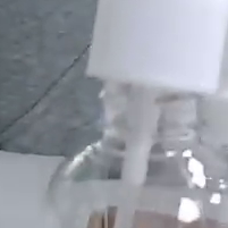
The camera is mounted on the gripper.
Need the closer of the surface at [151, 114] and the surface at [30, 217] to the camera.
surface at [151, 114]
quick q: the surface at [136, 134] under 0.1 meters from the cam?
Yes
Give the depth of the surface at [156, 90] relative to the camera. (Unit: m) Leave out the unit.
0.085
How far away does the surface at [11, 109] sit from the point where this was shot, in m? Leave out the unit.
0.323
Depth of the surface at [145, 210] from the viewer, in m? Leave out the unit.
0.087
what is distance of the surface at [83, 226] to the camera
(Unit: m) Leave out the unit.
0.091
